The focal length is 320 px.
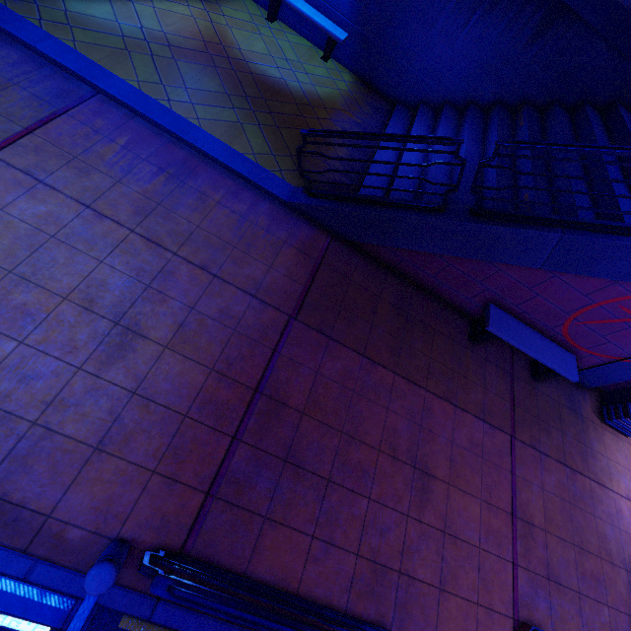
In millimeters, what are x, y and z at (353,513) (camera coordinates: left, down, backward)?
(-538, 2802, -4473)

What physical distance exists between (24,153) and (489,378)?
9.13m

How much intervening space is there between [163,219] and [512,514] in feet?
25.7

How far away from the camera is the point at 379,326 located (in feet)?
20.0

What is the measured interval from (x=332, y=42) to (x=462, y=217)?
7211 millimetres

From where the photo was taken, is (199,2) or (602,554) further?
(199,2)

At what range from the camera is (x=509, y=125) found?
8.62 metres

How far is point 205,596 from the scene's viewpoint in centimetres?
254

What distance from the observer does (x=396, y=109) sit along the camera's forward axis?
959 cm

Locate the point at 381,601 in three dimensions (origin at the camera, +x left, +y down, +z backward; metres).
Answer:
(-0.86, 3.77, -4.15)

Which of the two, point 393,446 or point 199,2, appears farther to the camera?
point 199,2

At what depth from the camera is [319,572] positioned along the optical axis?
401 cm

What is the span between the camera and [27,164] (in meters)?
4.69

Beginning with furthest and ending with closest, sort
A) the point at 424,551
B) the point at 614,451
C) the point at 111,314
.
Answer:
the point at 614,451 > the point at 424,551 > the point at 111,314

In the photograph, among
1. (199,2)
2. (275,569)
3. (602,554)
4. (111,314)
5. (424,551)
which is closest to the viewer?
(275,569)

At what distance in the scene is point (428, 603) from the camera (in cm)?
437

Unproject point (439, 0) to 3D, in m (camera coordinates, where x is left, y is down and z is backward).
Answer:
(-3.12, -7.95, -7.96)

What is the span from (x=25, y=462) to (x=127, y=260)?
274 cm

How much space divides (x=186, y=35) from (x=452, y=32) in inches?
265

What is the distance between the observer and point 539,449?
643 centimetres

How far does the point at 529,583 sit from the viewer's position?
5105 millimetres

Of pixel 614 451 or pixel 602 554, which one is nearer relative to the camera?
pixel 602 554

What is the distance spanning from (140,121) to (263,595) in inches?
297
